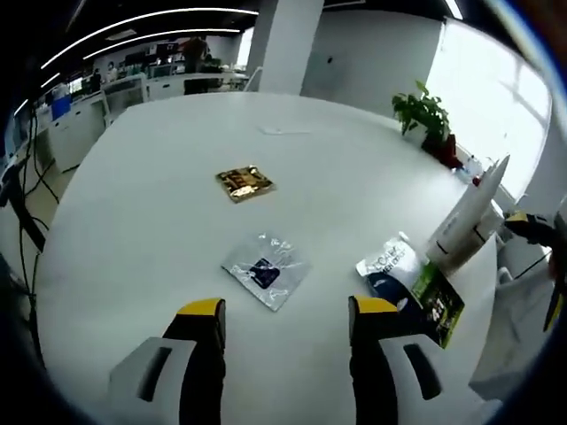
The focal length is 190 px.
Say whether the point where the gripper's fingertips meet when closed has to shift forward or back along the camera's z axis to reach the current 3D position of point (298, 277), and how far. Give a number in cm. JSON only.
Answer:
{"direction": "forward", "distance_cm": 3.8}

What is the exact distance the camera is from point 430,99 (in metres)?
0.648

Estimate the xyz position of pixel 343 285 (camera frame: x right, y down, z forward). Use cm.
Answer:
(5.3, 7.0, 16.4)

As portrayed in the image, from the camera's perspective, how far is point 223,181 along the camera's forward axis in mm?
236

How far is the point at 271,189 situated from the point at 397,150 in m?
0.553

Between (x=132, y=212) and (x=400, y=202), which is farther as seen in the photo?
(x=400, y=202)

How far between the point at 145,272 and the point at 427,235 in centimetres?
38.2

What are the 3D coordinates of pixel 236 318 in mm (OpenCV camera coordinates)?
(-39, 82, 125)

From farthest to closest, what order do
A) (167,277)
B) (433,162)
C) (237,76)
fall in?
(237,76) → (433,162) → (167,277)

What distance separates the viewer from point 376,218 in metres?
0.248

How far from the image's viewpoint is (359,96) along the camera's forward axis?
91.72 inches

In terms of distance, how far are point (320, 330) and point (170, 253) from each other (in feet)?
0.492

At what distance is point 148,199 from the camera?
0.617 ft

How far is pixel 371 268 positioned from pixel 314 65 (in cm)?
373.1

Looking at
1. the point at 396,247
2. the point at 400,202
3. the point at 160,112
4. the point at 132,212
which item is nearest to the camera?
the point at 132,212

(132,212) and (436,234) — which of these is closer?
(132,212)

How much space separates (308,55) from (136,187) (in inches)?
120.57

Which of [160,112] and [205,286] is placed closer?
[205,286]

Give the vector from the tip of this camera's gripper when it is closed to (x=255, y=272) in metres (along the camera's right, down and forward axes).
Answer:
(-0.026, 0.002, 0.034)

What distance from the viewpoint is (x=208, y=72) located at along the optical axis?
2098 mm

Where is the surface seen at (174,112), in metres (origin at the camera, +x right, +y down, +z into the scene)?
(-0.346, -0.302, 0.435)

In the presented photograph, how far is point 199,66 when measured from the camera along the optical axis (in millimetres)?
2271

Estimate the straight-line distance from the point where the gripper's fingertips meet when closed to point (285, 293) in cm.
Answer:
3.1

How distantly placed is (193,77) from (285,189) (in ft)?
7.414

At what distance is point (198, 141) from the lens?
1.030 feet

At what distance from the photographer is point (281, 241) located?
0.189 meters

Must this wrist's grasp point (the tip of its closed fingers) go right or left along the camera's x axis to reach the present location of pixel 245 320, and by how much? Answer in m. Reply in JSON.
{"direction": "left", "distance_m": 0.030}
